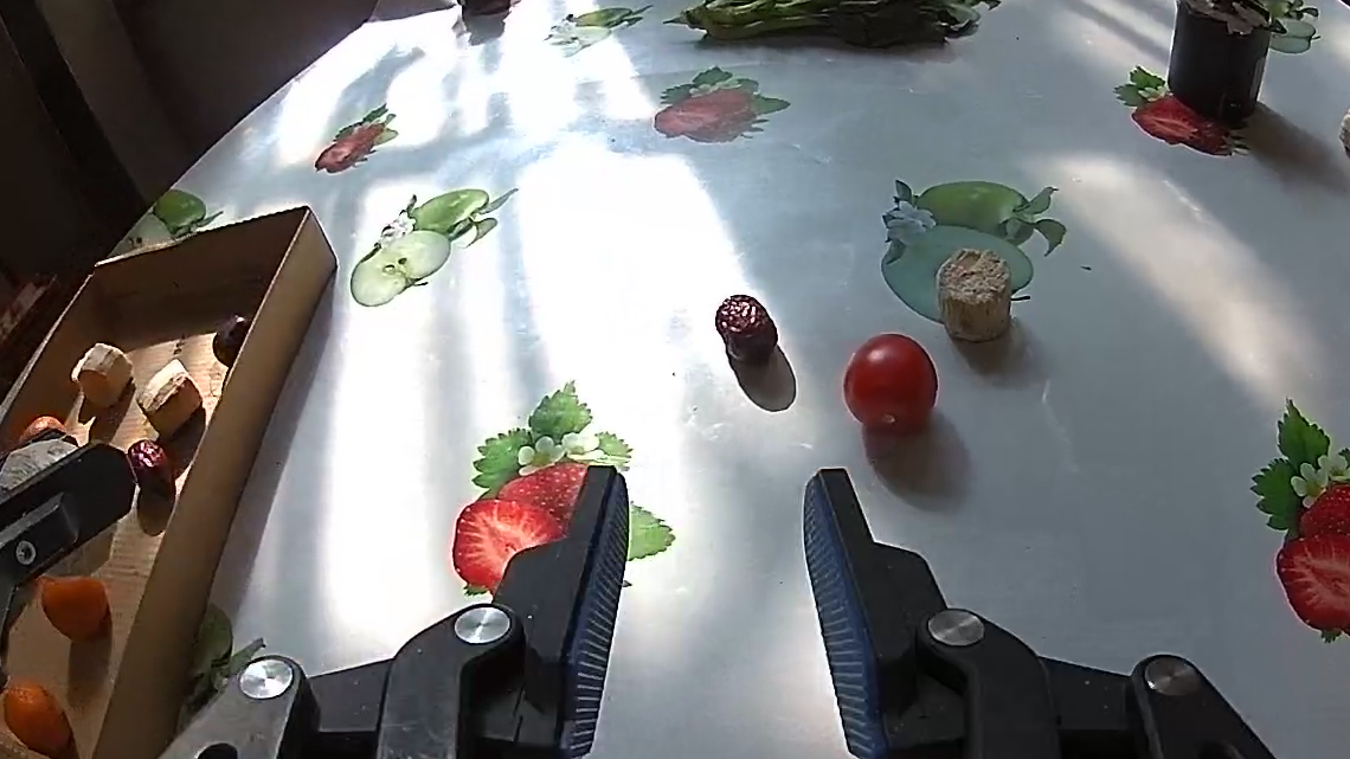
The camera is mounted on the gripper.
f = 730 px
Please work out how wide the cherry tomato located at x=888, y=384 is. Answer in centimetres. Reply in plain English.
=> The real width of the cherry tomato located at x=888, y=384 is roughly 3.0 centimetres.
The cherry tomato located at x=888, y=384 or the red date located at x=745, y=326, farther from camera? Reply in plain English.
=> Of the cherry tomato located at x=888, y=384 and the red date located at x=745, y=326, the camera is farther from the red date.
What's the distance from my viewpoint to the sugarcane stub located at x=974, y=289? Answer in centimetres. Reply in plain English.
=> The camera is separated from the sugarcane stub located at x=974, y=289 by 23.9 centimetres.
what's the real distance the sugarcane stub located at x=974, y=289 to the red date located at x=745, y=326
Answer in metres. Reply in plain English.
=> In the real scene, the sugarcane stub located at x=974, y=289 and the red date located at x=745, y=326 are separated by 0.081 metres, point to point.
